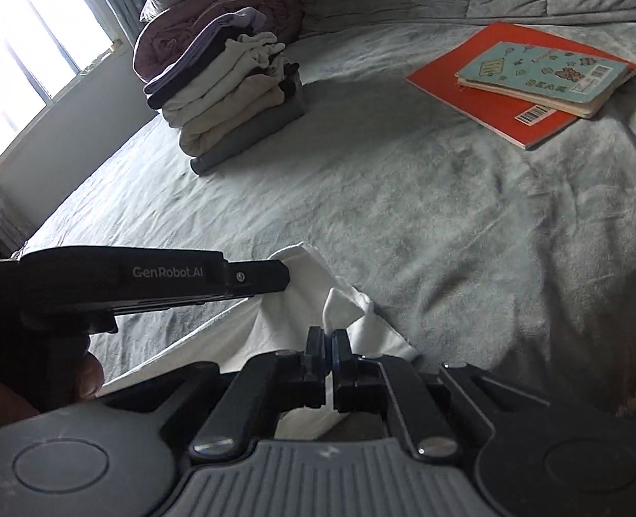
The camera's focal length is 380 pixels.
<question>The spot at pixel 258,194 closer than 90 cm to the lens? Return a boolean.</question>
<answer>True</answer>
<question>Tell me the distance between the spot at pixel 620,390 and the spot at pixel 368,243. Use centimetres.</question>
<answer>Just about 18.6 cm.</answer>
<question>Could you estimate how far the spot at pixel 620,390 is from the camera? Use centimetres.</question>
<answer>I'd say 11.8 cm.</answer>
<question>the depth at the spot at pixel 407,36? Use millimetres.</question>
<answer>Somewhere near 497 mm.</answer>
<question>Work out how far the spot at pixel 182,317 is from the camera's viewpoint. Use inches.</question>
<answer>Around 12.6 in.</answer>
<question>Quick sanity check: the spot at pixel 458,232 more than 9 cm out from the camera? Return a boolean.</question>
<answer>True</answer>
